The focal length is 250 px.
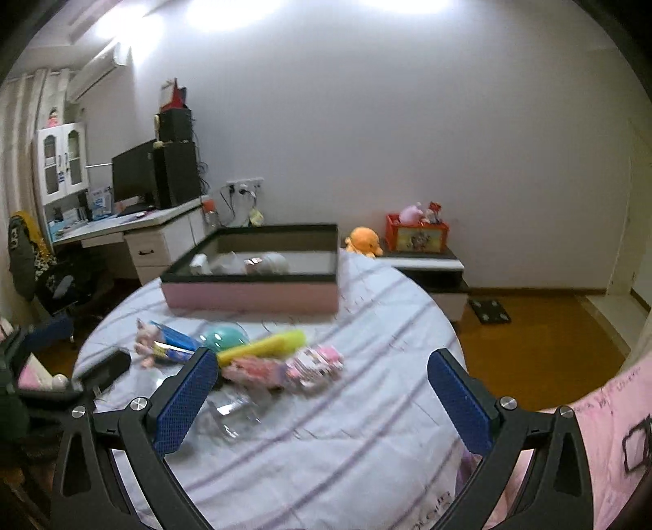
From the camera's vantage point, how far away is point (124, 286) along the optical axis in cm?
191.5

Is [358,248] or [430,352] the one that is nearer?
[430,352]

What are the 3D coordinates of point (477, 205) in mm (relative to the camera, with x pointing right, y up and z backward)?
(991, 468, -1318)

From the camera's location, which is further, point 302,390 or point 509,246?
point 509,246

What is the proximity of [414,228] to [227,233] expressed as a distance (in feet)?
3.27

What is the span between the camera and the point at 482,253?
4.769ft

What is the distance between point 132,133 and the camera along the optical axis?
127.3cm

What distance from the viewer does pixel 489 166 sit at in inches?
46.71

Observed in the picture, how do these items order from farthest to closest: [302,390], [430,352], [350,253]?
[350,253] > [430,352] > [302,390]

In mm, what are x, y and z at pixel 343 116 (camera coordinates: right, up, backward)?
(126, 901, -1179)

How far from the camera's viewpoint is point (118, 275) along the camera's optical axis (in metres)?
1.94

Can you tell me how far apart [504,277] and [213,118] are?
227.2cm

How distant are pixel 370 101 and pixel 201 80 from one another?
1075mm

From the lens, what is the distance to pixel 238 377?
0.652ft

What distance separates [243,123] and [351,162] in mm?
691

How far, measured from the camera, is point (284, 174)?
1.37 metres

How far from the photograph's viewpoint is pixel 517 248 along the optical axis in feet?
4.58
